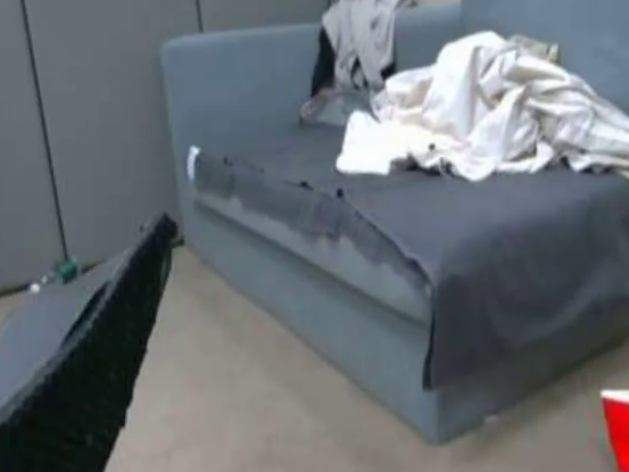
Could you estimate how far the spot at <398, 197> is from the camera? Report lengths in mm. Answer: ~988 mm.
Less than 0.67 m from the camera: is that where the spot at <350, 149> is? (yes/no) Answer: No.
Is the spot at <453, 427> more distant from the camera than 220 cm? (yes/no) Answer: No.
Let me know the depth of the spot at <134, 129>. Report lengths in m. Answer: ~1.909 m.
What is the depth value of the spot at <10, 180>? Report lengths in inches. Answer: ~69.9 in.
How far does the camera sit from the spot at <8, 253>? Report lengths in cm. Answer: ~180.3 cm.
